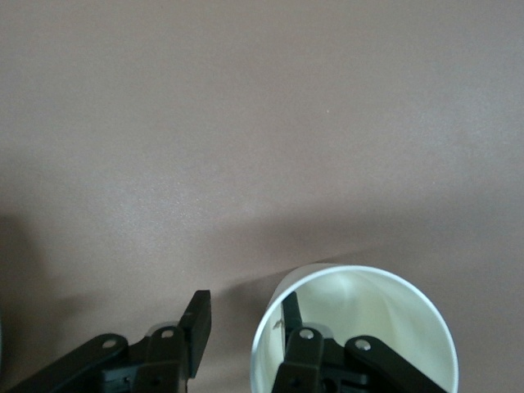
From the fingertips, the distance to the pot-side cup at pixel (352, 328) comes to 3 in.
